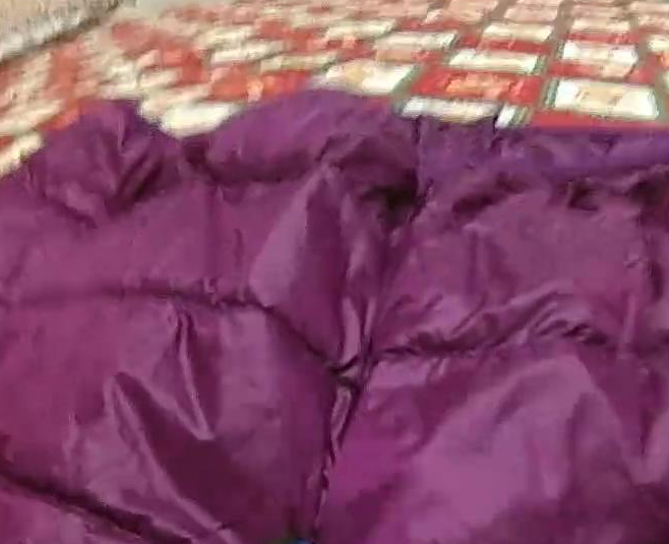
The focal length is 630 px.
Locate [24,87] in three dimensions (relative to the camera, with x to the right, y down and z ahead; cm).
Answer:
(-44.6, -27.1, 77.9)

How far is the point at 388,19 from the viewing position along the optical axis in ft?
2.472

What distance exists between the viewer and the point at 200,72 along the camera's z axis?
607 millimetres

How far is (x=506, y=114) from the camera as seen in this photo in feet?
1.310

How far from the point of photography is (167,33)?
3.007ft

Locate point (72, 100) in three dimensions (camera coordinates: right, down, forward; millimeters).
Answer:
(-290, -192, 621)

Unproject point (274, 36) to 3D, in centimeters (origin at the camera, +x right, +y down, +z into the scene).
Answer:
(-8.5, -28.8, 72.6)

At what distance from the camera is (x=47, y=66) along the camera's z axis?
2.971ft

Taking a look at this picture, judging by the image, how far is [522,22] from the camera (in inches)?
27.54

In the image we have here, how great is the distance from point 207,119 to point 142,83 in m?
0.207

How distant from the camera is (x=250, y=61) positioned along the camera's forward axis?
24.21 inches

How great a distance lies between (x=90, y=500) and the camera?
133mm

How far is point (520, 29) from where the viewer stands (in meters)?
0.655
